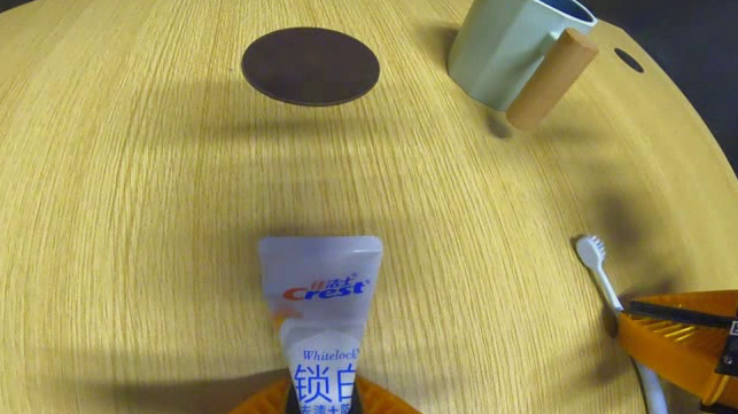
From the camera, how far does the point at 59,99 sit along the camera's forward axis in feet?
0.652

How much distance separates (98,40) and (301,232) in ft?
0.939

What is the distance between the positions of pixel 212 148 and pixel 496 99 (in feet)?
0.687

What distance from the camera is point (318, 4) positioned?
303mm

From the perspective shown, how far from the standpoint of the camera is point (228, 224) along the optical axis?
0.182 meters

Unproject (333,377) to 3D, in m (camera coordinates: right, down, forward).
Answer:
(-0.011, 0.070, 0.119)

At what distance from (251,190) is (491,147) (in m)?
0.166

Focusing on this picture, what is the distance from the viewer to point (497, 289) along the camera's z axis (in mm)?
197

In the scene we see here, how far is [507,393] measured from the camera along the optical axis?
16.8 cm

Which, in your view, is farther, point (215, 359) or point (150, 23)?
point (150, 23)

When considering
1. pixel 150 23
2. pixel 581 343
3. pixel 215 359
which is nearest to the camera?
pixel 215 359

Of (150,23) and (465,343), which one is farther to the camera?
(150,23)

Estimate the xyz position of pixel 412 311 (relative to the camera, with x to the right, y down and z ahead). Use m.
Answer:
(0.023, 0.060, 0.180)

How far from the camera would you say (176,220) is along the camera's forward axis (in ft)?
0.579

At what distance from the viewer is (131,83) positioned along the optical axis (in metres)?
0.216

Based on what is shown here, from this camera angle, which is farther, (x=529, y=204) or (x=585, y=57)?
(x=529, y=204)

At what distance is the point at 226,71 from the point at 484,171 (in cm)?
19.8

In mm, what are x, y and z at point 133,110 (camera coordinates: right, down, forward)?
(-157, -78, 205)

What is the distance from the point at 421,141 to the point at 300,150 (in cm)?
8.0

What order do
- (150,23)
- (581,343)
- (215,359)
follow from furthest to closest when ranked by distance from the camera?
(150,23), (581,343), (215,359)

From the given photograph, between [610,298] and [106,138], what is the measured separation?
35.7 centimetres

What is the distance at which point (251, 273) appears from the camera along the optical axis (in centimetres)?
17.2

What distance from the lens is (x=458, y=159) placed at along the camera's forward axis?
236mm
